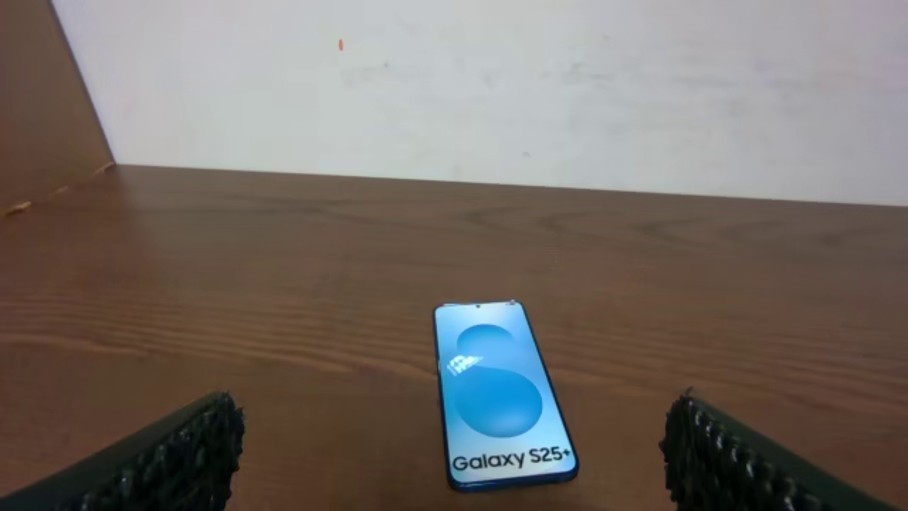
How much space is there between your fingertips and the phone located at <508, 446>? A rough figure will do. Around 0.19 m, I'd say.
